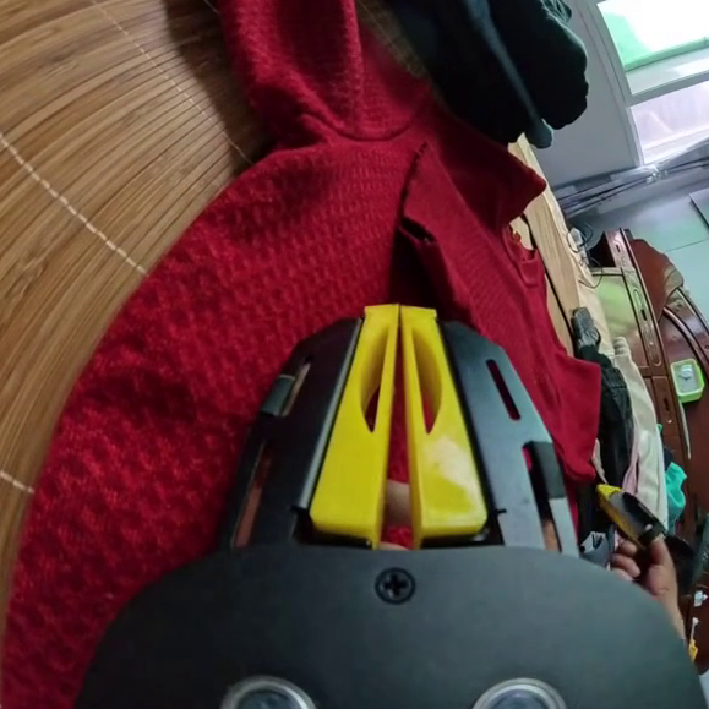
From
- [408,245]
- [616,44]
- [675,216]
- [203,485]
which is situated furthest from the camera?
[675,216]

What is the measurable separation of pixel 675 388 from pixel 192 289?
2283 mm

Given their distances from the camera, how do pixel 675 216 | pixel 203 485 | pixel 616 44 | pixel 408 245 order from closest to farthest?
pixel 203 485 < pixel 408 245 < pixel 616 44 < pixel 675 216

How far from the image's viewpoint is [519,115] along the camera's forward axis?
1.465 feet

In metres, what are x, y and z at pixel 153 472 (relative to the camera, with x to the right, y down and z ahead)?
(-0.065, 0.039, 0.099)

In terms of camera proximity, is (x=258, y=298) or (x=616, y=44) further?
(x=616, y=44)

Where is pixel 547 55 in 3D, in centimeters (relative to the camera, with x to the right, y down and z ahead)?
(28.7, -45.5, 34.2)

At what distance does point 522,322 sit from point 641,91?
3206 mm

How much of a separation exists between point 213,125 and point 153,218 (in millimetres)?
68

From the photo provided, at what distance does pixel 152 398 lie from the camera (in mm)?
103

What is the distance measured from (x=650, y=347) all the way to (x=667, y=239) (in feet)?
4.29

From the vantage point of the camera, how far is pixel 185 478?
10.7cm

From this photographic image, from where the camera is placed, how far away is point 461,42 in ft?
1.24

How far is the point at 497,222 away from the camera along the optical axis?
1.419 feet

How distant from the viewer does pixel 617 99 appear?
1712mm

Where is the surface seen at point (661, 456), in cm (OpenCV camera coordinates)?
(101.7, 38.0, 84.0)

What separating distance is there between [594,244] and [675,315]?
98.0 centimetres

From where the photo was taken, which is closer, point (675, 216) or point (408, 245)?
point (408, 245)

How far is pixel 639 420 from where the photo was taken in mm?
883

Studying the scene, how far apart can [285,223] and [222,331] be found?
0.208 feet

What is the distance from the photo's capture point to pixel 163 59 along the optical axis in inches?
4.86

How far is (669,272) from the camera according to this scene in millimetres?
1847

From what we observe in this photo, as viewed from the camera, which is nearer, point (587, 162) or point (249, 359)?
point (249, 359)
